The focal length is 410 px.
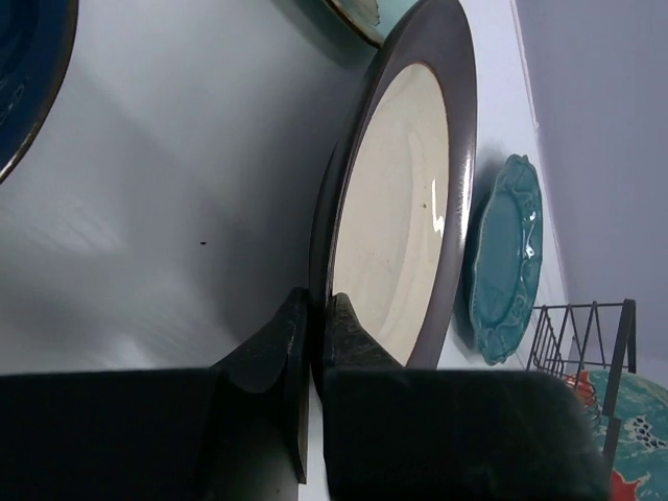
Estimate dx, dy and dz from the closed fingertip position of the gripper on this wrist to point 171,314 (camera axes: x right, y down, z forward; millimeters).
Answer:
(-56, 6, 4)

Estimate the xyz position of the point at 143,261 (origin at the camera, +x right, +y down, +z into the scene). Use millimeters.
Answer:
(-68, 2, 143)

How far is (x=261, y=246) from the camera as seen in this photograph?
0.183 m

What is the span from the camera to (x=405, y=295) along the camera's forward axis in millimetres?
257

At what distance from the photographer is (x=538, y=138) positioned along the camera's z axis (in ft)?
1.743

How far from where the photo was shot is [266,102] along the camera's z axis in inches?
6.99

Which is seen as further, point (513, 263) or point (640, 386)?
point (640, 386)

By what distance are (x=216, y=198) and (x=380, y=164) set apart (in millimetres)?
98

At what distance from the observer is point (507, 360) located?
1.571ft

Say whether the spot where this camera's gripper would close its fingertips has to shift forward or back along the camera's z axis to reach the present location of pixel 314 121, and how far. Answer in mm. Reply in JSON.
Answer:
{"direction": "forward", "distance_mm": 52}

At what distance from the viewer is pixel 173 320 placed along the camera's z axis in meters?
0.154

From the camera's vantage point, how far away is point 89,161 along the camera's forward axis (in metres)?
0.127

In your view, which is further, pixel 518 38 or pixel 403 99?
pixel 518 38

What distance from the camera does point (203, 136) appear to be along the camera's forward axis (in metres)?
0.156

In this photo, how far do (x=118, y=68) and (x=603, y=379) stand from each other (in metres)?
0.650

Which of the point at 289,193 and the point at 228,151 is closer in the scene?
the point at 228,151

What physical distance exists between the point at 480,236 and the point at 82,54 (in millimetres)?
283

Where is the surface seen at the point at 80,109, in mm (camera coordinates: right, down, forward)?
(-79, -45, 124)

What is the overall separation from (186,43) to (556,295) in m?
0.669

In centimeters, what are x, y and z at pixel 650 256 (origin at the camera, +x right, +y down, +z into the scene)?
(46.5, 0.0, 59.9)

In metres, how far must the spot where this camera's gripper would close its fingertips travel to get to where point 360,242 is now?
0.076

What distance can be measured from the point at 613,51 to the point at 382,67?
1.361 feet

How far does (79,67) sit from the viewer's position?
12.3 centimetres

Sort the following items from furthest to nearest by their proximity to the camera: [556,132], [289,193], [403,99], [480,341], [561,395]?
[556,132]
[480,341]
[403,99]
[289,193]
[561,395]

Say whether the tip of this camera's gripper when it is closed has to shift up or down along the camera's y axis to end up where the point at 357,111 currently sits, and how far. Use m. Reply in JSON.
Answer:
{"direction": "up", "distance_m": 0.061}

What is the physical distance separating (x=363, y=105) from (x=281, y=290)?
9.9 centimetres

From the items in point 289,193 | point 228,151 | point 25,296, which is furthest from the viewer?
point 289,193
